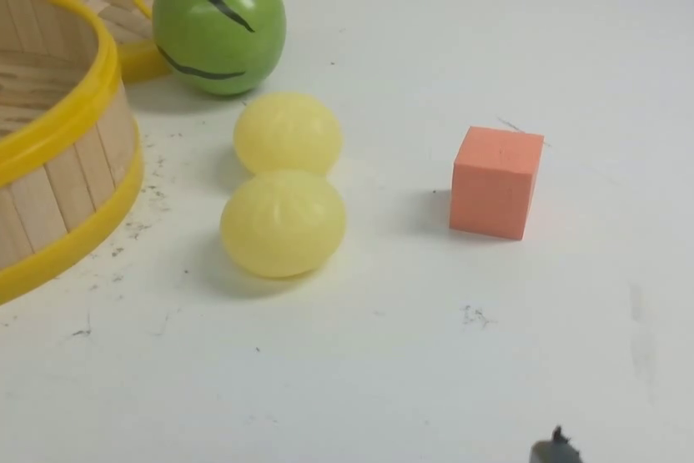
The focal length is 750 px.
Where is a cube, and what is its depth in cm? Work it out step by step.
Location: (497, 161)
Endpoints: (484, 233), (502, 130)
Span in pixels = sqrt((502 - 484)**2 + (233 - 130)**2) = 105 px
Actual span ~ 4.8 cm
Depth = focal length * actual span / span in pixels = 750 * 4.8 / 105 = 34.3 cm
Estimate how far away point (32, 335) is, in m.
0.321
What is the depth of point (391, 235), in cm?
36.3
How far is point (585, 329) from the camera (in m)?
0.313
